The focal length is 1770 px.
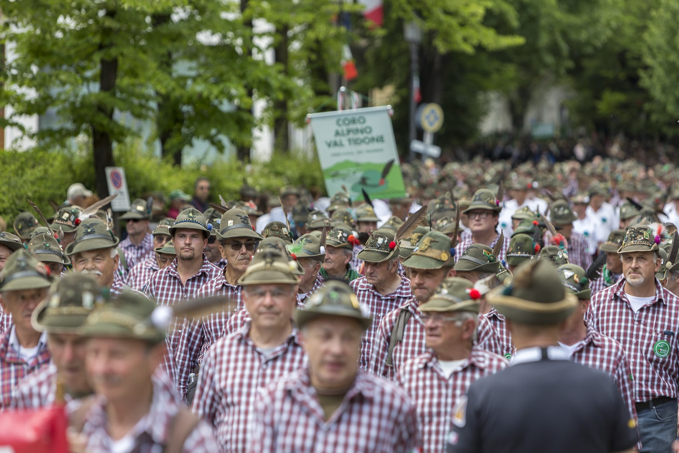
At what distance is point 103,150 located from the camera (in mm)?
30609

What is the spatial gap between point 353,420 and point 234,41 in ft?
86.5

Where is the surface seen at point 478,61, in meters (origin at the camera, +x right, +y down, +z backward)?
(5.86, -6.98, -74.69)

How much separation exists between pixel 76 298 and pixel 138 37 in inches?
800

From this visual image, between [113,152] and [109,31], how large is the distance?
19.3 feet

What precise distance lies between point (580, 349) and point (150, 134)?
28739mm

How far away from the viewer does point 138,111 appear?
28984 millimetres

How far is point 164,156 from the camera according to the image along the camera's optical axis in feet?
131

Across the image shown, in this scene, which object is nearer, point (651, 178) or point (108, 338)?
point (108, 338)

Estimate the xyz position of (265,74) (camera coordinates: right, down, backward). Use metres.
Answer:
(-1.39, -2.87, -33.31)

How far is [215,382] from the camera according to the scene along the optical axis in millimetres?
10352

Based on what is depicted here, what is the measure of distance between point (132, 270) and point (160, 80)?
12.2 meters

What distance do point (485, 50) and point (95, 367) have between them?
70482 millimetres

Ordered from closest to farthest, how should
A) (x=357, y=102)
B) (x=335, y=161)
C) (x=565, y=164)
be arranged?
(x=335, y=161) < (x=357, y=102) < (x=565, y=164)

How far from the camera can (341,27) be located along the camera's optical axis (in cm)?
4634

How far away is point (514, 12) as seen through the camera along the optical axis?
206ft

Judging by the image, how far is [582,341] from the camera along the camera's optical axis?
12.0m

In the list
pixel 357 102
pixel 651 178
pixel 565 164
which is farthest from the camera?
pixel 565 164

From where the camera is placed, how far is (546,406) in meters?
8.14

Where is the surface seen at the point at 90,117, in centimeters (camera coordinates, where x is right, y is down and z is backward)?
(-404, -177, -2859)

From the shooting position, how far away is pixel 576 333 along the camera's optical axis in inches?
473

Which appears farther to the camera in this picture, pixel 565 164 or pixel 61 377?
pixel 565 164

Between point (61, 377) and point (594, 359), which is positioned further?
point (594, 359)
